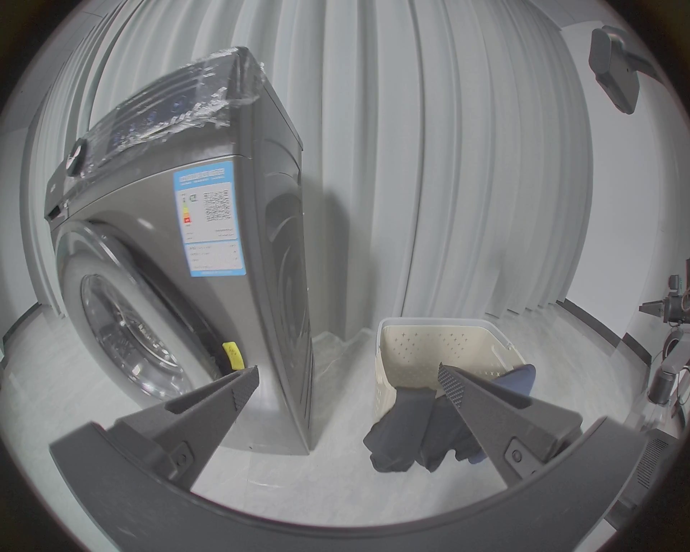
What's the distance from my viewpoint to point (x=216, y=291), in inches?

Roughly 7.1 in from the viewpoint.

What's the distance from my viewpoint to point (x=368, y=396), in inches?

Roughly 25.0 in from the viewpoint.

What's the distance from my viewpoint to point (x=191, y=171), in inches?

Roughly 5.1 in from the viewpoint.

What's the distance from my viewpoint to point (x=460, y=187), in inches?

Roughly 28.6 in from the viewpoint.

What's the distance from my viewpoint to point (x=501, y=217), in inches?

Roughly 29.6 in from the viewpoint.

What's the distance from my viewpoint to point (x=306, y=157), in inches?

Roughly 23.3 in from the viewpoint.

